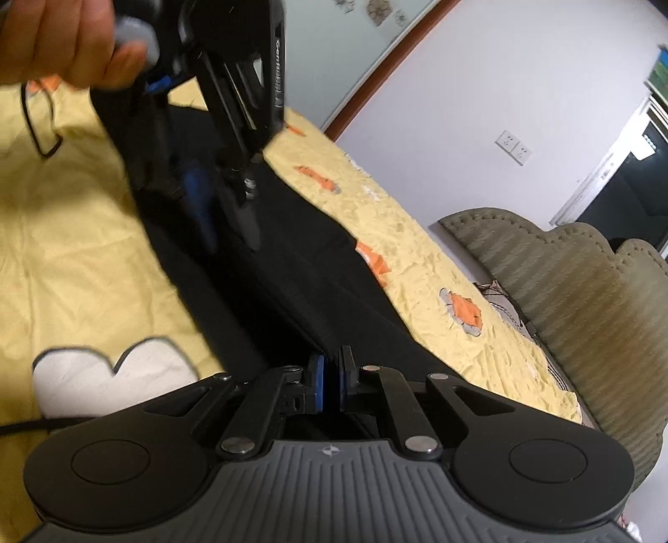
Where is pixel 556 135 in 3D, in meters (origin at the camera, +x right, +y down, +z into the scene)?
(1.055, -0.680, 1.060)

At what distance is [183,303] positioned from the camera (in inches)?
6.39

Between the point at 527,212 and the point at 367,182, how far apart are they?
909 mm

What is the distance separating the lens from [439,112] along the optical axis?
1.312m

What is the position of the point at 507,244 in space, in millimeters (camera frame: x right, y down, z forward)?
(780, -163, 1223)

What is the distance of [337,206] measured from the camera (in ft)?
1.492

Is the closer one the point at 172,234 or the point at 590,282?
the point at 172,234

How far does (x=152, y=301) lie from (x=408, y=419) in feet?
0.468

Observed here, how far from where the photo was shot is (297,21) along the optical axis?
849 mm

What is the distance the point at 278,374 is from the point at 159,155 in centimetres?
13.5

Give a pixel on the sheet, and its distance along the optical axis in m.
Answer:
[84,234], 0.142 m

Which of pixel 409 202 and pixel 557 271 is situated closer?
pixel 557 271

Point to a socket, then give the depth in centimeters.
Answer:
(511, 143), 117.6 centimeters

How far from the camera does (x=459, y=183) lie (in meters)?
1.328

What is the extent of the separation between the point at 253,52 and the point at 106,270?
0.134 m

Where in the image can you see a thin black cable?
(31, 127)

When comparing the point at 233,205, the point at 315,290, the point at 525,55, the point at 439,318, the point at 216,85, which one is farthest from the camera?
the point at 525,55

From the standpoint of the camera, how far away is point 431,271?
534 millimetres

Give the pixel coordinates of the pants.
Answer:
[313,272]

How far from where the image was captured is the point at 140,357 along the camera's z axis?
12.4 centimetres

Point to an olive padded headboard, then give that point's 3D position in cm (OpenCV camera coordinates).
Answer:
(585, 301), at (114.0, 8.7, 106.0)

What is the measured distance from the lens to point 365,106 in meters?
1.480
